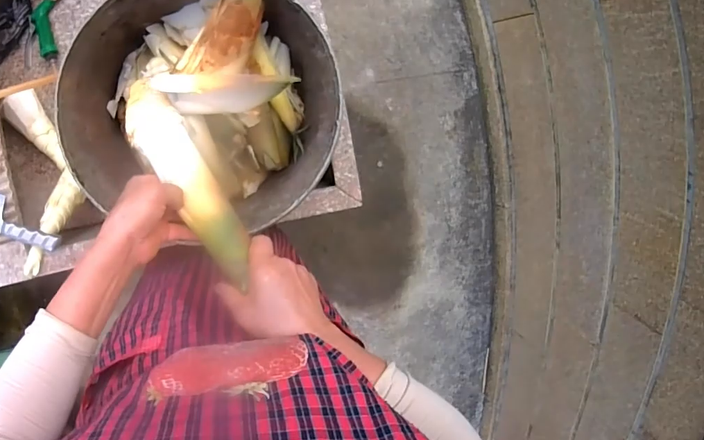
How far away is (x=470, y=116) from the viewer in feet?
4.381

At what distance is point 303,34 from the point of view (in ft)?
1.517

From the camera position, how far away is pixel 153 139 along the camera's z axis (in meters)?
0.399

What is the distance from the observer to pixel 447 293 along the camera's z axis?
1.472m

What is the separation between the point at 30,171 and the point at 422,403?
2.580 feet

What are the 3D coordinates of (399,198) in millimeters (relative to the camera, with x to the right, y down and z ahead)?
(152, -68, 1341)

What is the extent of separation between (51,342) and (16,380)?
0.045 m

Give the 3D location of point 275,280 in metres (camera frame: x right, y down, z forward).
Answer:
(-0.066, 0.053, 0.362)

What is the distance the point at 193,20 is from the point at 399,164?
2.973 ft

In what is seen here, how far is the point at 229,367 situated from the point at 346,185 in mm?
402

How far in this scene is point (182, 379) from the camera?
11.25 inches

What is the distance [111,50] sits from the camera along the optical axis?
444 millimetres

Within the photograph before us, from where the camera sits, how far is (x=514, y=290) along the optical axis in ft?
4.623

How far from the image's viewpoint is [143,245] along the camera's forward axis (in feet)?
1.148

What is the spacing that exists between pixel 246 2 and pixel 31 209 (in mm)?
632

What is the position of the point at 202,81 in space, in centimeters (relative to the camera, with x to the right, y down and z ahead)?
(-14.3, -14.1, 39.5)

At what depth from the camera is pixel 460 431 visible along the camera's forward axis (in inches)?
14.15
